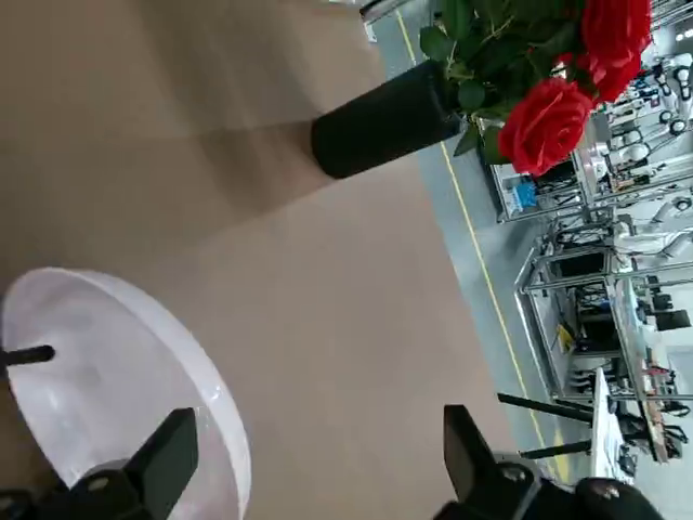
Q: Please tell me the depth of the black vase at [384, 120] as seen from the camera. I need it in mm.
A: It's about 513 millimeters away.
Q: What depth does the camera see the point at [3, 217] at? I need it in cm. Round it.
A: Estimated at 29 centimeters.
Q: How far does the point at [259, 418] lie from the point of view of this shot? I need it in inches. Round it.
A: I'd say 17 inches.
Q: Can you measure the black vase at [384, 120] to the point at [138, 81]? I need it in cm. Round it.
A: Just about 27 centimeters.
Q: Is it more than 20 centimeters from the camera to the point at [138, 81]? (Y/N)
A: Y
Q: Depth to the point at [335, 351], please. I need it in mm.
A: I'd say 539 millimeters.
